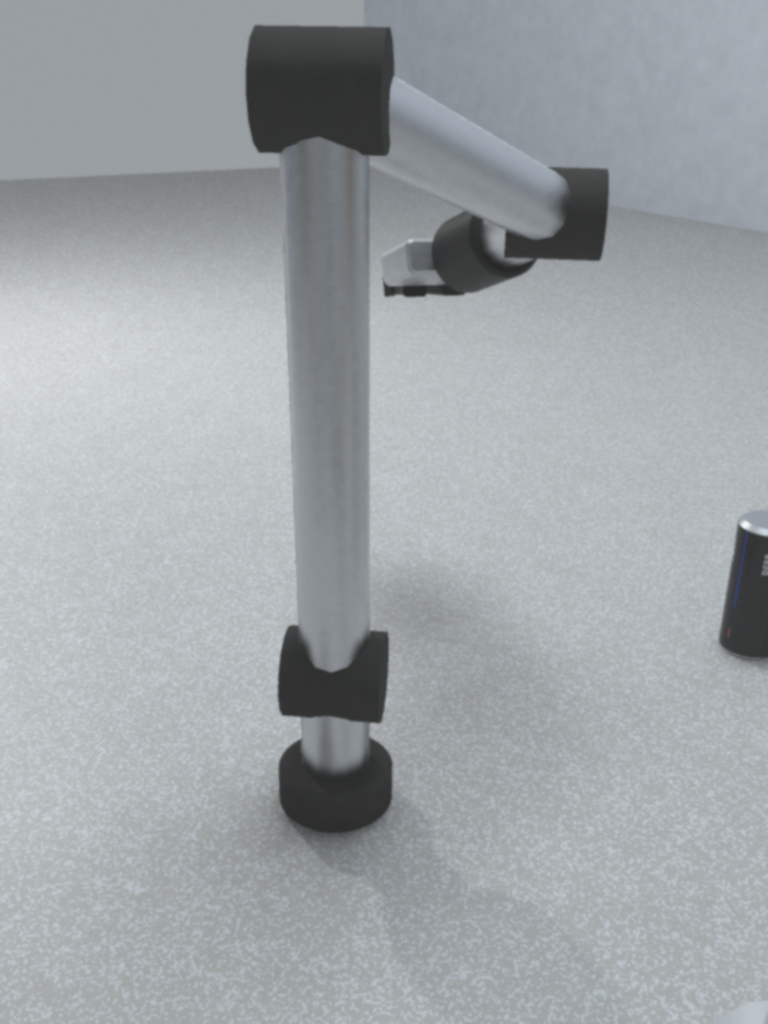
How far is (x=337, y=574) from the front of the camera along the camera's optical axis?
678 millimetres

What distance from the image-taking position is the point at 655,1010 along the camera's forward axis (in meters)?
0.619

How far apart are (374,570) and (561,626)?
0.219 m

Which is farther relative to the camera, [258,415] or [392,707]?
[258,415]

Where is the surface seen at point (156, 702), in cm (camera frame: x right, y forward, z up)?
(-19.6, 90.2, -16.4)

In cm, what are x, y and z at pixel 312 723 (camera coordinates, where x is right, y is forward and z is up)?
(-5.1, 74.0, -15.0)

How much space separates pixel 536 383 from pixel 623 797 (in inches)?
42.97

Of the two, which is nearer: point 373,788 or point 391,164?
point 391,164

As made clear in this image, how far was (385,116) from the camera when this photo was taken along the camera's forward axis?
0.554 metres

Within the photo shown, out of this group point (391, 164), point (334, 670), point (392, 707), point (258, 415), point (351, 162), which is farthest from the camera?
point (258, 415)

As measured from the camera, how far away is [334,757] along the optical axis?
745mm

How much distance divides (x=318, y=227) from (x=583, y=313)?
5.891 feet

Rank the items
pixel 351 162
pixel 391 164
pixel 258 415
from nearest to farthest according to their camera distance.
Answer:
pixel 351 162 → pixel 391 164 → pixel 258 415

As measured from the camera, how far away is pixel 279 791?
0.775 metres

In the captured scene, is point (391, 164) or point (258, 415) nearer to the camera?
point (391, 164)

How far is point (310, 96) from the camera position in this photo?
534mm

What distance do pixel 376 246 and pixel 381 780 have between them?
2467 millimetres

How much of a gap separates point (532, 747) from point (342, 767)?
7.17 inches

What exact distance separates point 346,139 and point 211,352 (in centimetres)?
143.1

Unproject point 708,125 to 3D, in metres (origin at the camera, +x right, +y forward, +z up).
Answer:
(1.080, 3.484, 1.287)

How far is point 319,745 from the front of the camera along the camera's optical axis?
74.4 centimetres

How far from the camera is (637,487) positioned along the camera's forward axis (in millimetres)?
1367

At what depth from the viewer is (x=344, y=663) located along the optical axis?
0.713 meters
